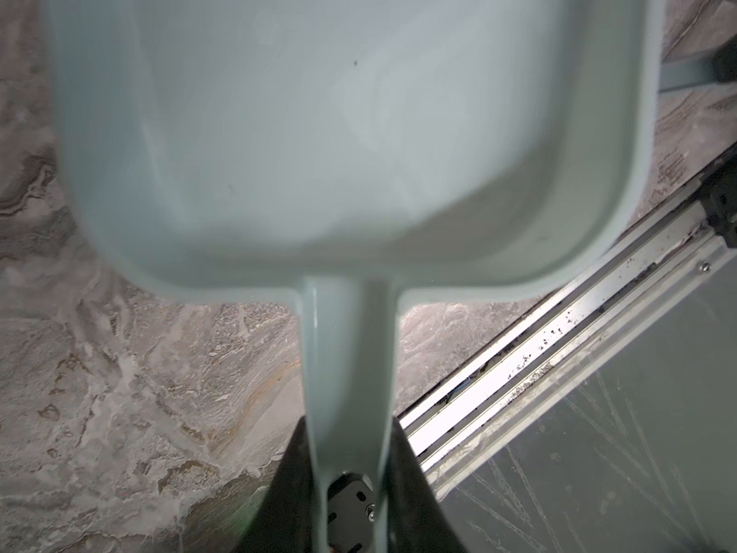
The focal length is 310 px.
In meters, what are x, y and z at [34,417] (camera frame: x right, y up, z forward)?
(-0.277, -0.109, 0.248)

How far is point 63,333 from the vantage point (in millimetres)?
241

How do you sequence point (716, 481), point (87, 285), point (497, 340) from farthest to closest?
point (716, 481) → point (497, 340) → point (87, 285)

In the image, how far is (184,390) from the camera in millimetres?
264

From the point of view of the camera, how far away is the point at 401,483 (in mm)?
66

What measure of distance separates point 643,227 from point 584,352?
0.127 metres

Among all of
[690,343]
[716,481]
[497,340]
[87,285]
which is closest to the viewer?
[87,285]

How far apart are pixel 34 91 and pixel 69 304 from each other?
153 mm

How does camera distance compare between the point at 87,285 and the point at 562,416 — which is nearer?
the point at 87,285

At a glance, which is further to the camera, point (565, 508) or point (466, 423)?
point (565, 508)

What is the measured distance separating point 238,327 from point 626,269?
0.371m

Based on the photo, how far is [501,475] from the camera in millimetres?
324

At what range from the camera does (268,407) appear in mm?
279

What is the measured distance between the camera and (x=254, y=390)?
0.274m

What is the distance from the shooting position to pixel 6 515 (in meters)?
0.257

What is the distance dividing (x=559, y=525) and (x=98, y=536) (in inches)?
17.43

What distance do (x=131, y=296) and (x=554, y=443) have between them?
0.414m

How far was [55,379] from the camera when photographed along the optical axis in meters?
0.245

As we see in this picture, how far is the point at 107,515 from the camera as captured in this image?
0.271 meters

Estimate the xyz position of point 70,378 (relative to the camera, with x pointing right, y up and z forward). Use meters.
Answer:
(-0.248, -0.079, 0.247)

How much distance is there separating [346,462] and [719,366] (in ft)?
1.509

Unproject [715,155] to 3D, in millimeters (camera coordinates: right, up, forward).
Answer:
(335, 111, 313)

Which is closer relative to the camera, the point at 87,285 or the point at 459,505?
the point at 87,285
